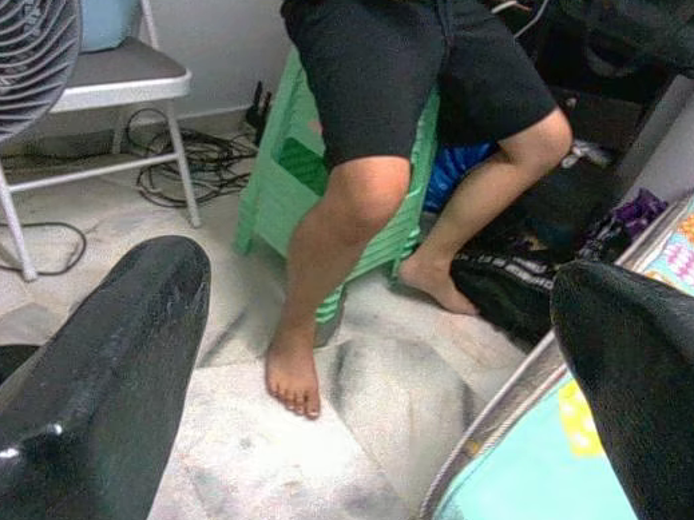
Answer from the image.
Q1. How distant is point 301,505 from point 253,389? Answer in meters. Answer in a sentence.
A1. The direct distance between point 253,389 and point 301,505 works out to 0.230 m.

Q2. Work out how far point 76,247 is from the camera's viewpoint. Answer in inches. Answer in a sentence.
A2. From the lens, point 76,247 is about 46.4 in away.

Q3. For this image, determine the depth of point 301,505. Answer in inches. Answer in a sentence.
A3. Relative to the camera, point 301,505 sits at a depth of 34.3 in.

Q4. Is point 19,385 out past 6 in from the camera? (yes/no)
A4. No

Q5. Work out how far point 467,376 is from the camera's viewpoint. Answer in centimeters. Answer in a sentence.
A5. In this image, the depth of point 467,376 is roughly 118.2 cm.

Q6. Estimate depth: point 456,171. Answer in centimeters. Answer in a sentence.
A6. Looking through the camera, point 456,171 is about 126.7 cm away.

